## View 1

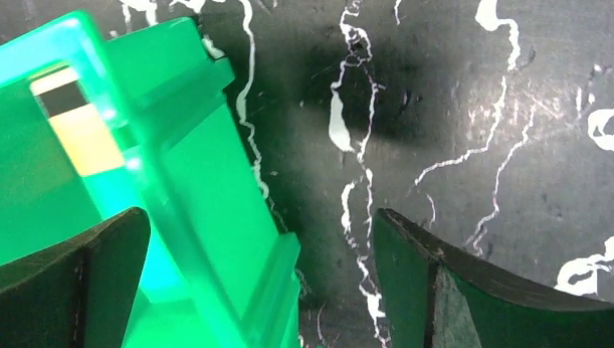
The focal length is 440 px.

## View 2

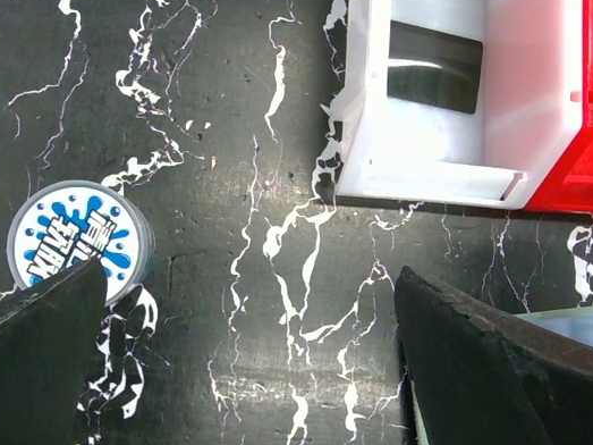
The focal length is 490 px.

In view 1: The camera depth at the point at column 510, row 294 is 3 in.
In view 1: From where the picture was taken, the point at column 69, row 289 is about 4 in away.
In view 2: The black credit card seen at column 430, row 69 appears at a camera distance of 13 in.
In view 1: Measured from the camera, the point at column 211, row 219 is 6 in away.
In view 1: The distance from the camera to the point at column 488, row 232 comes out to 8 in.
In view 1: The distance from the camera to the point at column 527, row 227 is 8 in.
